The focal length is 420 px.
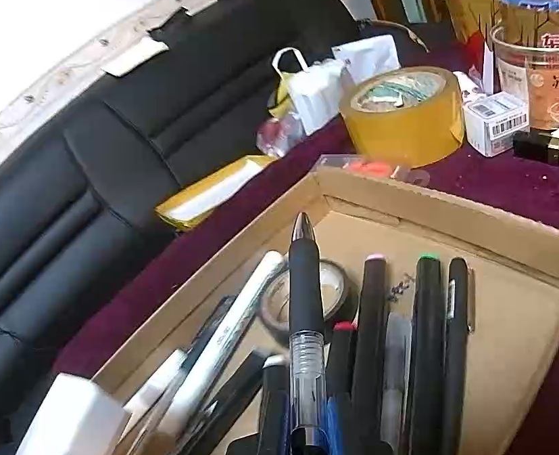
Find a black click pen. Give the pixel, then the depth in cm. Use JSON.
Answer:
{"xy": [306, 363], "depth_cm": 12.4}

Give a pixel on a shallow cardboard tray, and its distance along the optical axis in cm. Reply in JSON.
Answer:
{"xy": [546, 315], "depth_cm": 18.6}

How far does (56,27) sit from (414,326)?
1.39m

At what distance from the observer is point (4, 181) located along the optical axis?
96.8 cm

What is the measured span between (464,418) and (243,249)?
0.18 m

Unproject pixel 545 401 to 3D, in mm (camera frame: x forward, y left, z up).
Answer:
(157, -128, -79)

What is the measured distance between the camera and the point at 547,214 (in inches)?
9.44

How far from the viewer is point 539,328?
0.600 ft

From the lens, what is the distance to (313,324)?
133mm

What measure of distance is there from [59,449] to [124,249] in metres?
0.99

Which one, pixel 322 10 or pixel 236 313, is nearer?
pixel 236 313

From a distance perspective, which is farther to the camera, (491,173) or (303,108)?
(303,108)

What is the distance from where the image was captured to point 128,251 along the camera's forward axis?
106.9 centimetres

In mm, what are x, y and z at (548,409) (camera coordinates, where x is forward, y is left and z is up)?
(153, -128, -82)

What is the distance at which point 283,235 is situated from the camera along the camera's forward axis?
1.013 feet

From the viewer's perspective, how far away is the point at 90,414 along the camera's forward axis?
14.3cm

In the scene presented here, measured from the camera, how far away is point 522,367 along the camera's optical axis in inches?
6.76

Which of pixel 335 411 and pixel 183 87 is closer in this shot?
pixel 335 411

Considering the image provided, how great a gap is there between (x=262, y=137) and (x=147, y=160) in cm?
32.6
